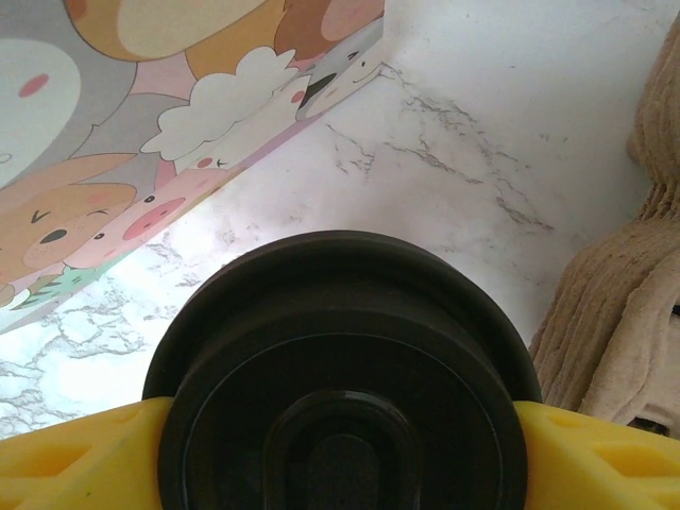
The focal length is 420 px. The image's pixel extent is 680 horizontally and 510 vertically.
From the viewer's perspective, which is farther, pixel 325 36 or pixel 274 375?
pixel 325 36

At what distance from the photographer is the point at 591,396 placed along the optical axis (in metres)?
0.120

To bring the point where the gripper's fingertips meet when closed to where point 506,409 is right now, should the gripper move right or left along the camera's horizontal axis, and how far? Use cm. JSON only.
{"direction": "right", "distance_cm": 3.0}

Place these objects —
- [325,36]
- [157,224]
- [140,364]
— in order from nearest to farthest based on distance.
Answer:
[325,36], [157,224], [140,364]

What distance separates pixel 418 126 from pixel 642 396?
132 millimetres

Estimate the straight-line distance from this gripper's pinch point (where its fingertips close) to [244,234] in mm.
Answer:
125

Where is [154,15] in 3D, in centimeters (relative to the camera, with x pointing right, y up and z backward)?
(-3.0, 3.9, -6.7)

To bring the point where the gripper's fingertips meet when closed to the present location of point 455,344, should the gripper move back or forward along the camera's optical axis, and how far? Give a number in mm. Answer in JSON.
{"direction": "back", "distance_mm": 20}

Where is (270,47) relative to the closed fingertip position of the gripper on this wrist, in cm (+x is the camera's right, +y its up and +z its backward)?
(-1.7, 8.6, -0.6)

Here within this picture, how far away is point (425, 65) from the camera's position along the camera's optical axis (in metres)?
0.186

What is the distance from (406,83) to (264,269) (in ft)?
0.453

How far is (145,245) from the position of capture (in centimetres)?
20.3

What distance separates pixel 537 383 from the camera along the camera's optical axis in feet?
0.302

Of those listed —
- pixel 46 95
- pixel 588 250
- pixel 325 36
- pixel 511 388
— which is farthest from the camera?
pixel 588 250

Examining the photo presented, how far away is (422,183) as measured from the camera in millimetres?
192

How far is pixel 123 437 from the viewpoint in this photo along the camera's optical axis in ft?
0.234

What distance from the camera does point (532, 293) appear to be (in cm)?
19.6

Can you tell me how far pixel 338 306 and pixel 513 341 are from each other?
42 mm

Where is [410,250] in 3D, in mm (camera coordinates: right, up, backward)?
(15, 2, -87)

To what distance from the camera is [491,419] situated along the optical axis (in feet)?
0.250

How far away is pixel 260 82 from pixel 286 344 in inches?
2.97

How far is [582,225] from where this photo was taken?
191 mm

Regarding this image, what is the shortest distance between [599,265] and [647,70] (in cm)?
10.5

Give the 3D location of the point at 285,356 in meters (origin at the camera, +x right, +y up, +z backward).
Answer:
(-0.010, -0.018, -0.075)

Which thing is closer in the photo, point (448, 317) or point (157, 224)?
point (448, 317)
